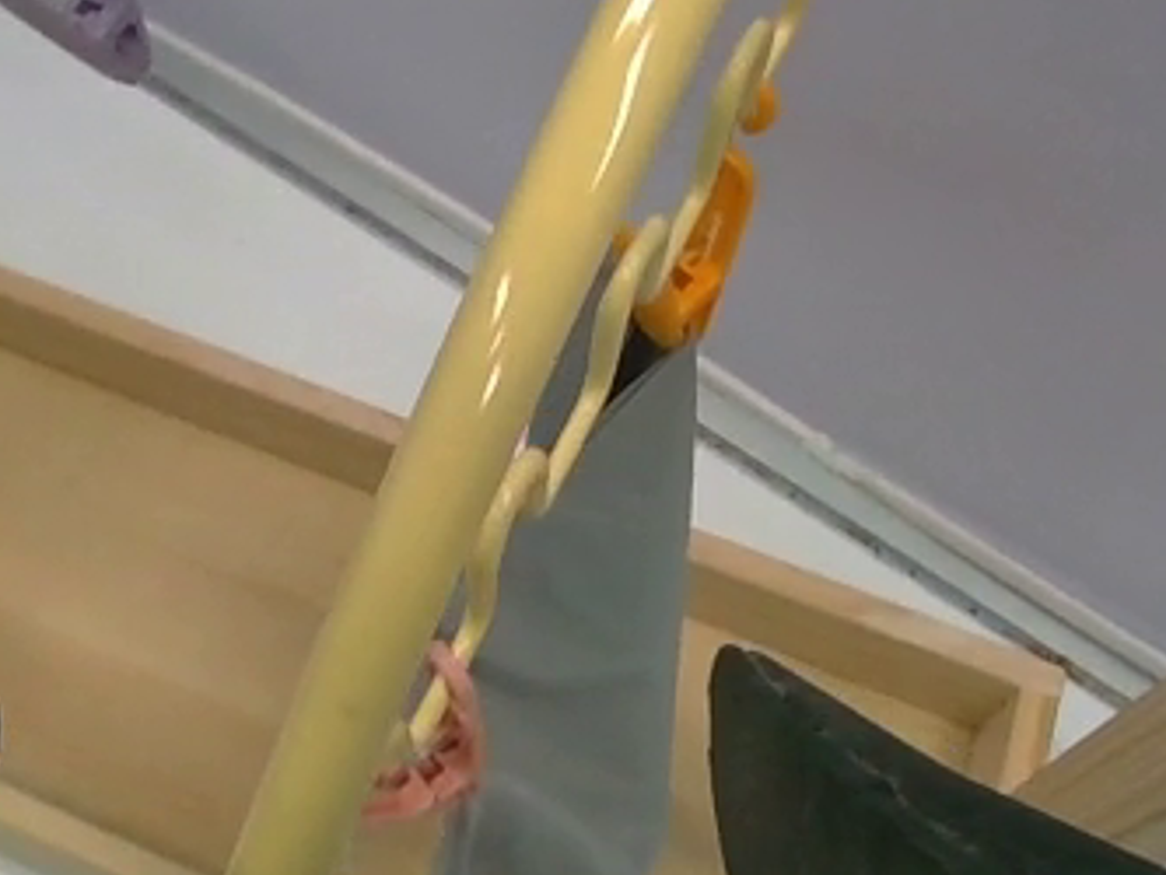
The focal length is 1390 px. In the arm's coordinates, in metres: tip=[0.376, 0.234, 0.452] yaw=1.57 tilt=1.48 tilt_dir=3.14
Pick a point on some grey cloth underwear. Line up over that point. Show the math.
Grey cloth underwear: at (565, 817)
Going straight down, the gripper lands at: (347, 689)
Offset right in the image ≈ 0.056 m
Offset up in the image ≈ 0.072 m (measured in the arm's xy plane; from this camera angle, the point appears below the landing spot)
Image right, in the arm's axes = (cos(yaw), sin(yaw)) = (cos(1.57), sin(1.57)) = (0.001, 1.000)
Image up, in the arm's axes = (-sin(yaw), cos(yaw)) = (-1.000, 0.001)
Move = offset right × image right + offset up × image up = 0.056 × (0.001, 1.000) + 0.072 × (-1.000, 0.001) = (-0.072, 0.056) m
Goal = tip + move = (0.376, 0.234) + (-0.072, 0.056) = (0.304, 0.290) m
Distance to move = √((-0.072)² + 0.056²) = 0.091 m
Lined up to begin with (within 0.02 m)? 0.091 ≥ 0.02, so no
